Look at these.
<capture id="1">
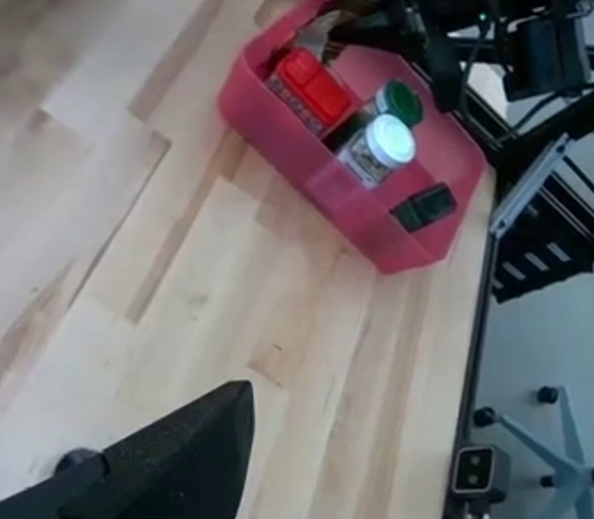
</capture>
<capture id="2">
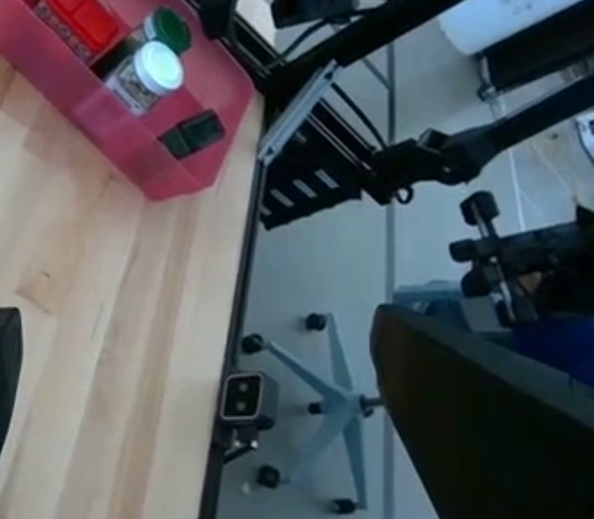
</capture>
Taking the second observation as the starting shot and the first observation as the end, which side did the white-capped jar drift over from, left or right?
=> left
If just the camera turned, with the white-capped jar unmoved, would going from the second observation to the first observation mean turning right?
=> no
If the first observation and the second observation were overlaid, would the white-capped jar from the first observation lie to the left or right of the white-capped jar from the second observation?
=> right
